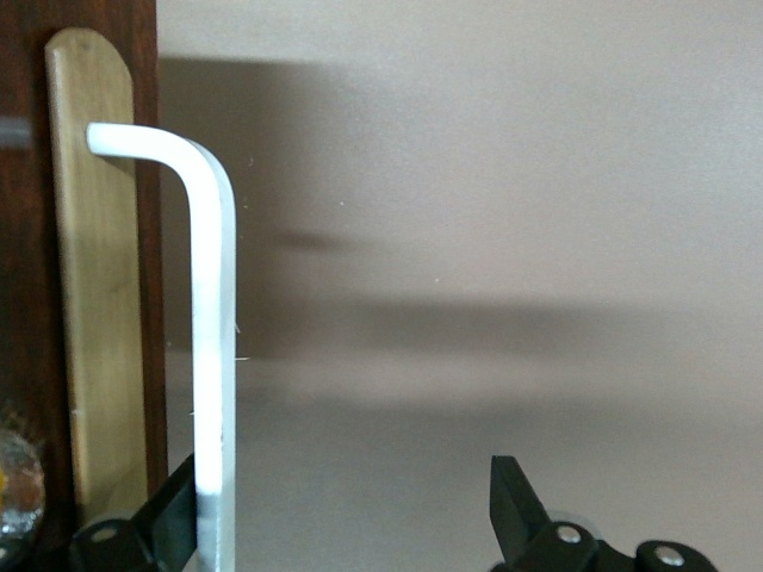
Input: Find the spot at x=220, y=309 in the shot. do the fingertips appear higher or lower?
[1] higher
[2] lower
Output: [2]
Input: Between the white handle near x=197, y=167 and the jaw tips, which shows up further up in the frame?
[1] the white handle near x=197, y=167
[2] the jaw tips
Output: [1]
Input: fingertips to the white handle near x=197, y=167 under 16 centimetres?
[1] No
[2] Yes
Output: [2]
